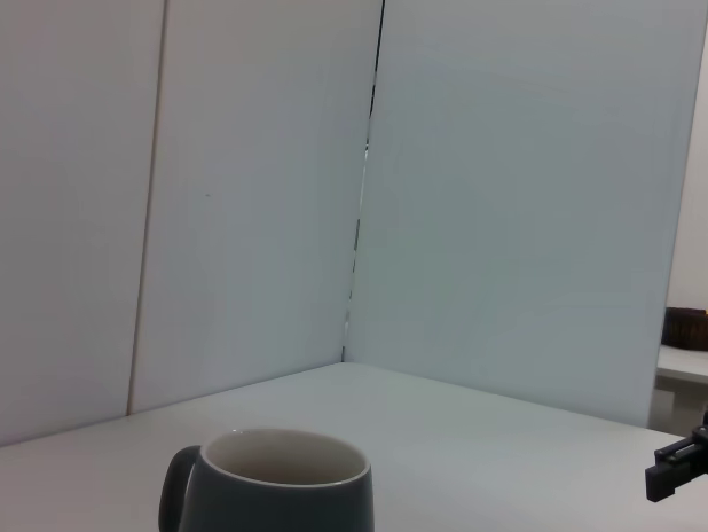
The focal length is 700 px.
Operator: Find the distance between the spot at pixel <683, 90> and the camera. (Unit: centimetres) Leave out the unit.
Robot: 80.5
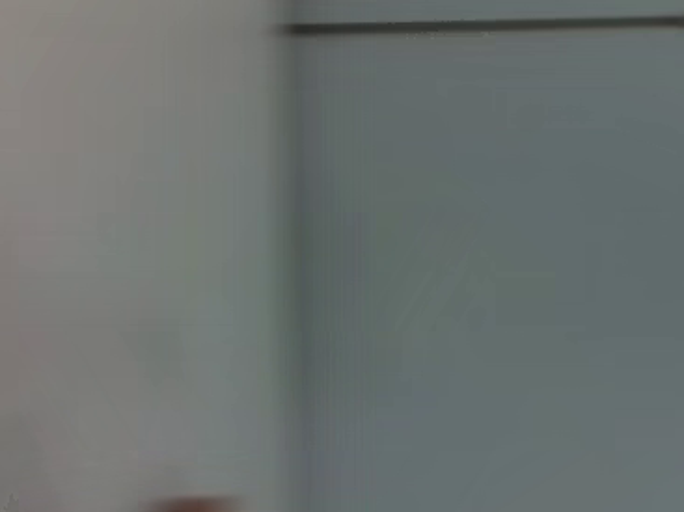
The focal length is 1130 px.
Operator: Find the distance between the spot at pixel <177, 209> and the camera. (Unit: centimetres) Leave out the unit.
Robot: 28.2
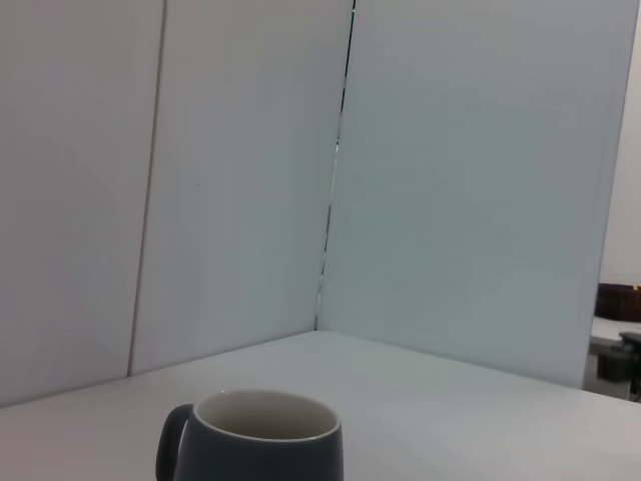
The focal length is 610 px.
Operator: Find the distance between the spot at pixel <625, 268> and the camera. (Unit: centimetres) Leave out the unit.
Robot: 202.8
